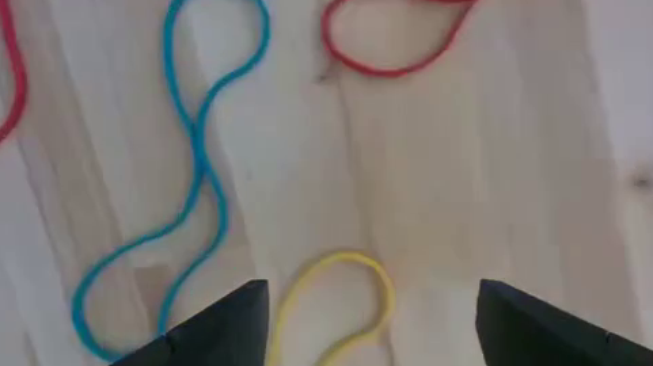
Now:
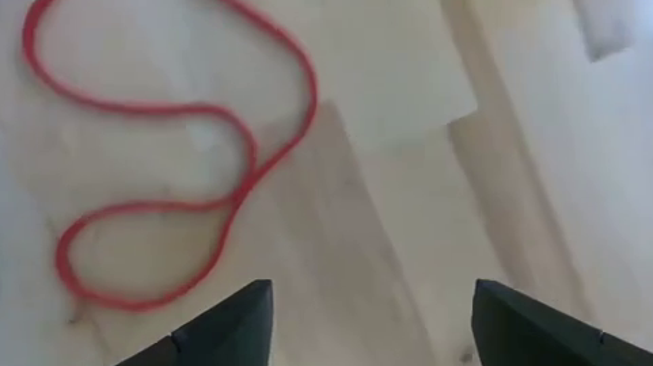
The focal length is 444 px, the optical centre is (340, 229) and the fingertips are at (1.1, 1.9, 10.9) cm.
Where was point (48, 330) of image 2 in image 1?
[301, 84]
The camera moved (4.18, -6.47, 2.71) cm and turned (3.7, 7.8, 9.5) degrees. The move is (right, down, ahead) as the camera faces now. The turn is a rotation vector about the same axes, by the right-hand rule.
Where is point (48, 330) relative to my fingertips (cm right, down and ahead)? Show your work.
Same point in image 1: (301, 84)
Lens distortion: small
With the camera's turn undone = (301, 84) rotated by (-3.7, -7.8, -9.5) degrees = (219, 125)
Shift in y = 125 - 330 = -205 px
Pixels from centre = 125 - 229 = -104 px
Depth = (focal length * move down - pixels from centre * move ahead) / shift = (444 * (-6.47) - (-104) * 2.71) / (-205) = (-2872.68 - (-281.84)) / (-205) = -2590.84 / (-205) = 12.6 cm
Right of the camera = (x - centre x) * depth / focal length = (48 - 340) * 12.6 / 444 = -8.3 cm
Down from the camera = (y - centre y) * depth / focal length = (330 - 229) * 12.6 / 444 = 2.9 cm
From the fingertips = (right, down, depth) - fingertips = (-8.3, 2.9, 12.6) - (1.1, 1.9, 10.9) = (-9.4, 1.0, 1.7) cm
Between the fingers? no
